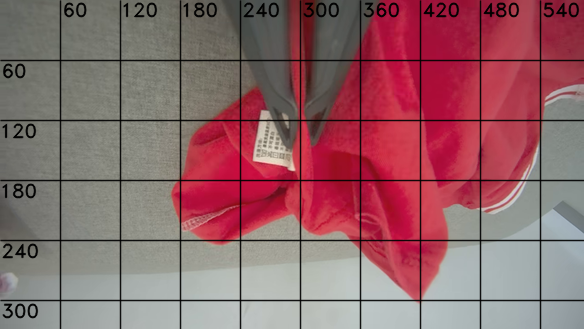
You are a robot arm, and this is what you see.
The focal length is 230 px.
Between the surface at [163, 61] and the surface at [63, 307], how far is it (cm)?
44.5 cm
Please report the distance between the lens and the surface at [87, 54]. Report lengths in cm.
10.2 cm
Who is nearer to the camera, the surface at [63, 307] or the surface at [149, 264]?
The surface at [149, 264]
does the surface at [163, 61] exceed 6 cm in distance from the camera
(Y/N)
Y
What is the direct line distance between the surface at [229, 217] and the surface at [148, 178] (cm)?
6.3 cm
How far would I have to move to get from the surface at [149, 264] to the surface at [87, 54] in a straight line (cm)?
22.5 cm
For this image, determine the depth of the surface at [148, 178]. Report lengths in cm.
15.4 cm
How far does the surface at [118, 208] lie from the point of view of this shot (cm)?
16.5 cm
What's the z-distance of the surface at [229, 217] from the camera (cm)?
14.9 cm
